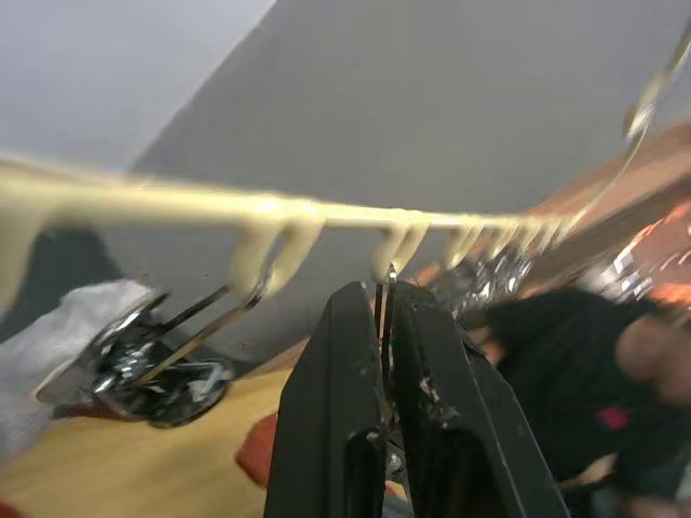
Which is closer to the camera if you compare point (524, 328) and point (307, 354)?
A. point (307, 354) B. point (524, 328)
A
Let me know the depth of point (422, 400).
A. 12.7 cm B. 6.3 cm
B
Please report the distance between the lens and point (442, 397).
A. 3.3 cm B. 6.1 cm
B
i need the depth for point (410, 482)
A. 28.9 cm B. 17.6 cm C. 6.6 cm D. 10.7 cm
C
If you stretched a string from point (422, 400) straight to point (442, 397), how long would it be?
0.3 cm.
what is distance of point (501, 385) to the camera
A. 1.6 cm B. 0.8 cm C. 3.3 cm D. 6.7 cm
D
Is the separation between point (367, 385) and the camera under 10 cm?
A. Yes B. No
A
